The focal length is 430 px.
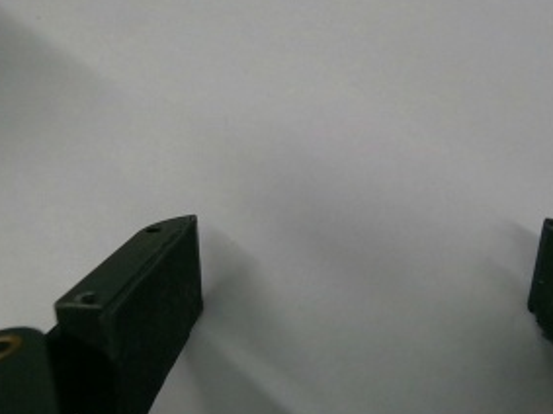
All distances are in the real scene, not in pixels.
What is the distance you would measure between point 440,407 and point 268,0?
142 millimetres

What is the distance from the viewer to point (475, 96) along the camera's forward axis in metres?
0.126

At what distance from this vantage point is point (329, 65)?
0.453 feet

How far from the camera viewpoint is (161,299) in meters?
0.072

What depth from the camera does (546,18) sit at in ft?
0.458

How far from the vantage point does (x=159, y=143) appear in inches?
5.08

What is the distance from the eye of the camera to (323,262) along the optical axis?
105 mm

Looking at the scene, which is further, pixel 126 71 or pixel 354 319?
pixel 126 71

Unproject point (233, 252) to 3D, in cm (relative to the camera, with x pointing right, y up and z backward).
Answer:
(-1.0, -1.2, -10.9)

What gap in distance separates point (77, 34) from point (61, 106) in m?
0.034

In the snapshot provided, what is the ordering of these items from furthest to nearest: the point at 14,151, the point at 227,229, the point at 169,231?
the point at 14,151 → the point at 227,229 → the point at 169,231

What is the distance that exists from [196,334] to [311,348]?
27mm

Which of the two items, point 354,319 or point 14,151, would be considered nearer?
point 354,319

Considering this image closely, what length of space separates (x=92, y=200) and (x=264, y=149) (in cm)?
4.9

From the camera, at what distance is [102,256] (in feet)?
0.355

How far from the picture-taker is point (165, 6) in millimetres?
160

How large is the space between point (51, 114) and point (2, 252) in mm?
46

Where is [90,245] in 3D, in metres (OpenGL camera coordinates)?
(-0.047, -0.010, -0.114)

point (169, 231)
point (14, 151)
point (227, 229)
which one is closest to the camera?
point (169, 231)

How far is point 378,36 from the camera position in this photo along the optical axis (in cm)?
14.3

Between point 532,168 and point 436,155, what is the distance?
2.7cm

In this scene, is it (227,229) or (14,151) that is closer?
(227,229)

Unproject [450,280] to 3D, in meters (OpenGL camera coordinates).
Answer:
(0.042, -0.018, -0.099)
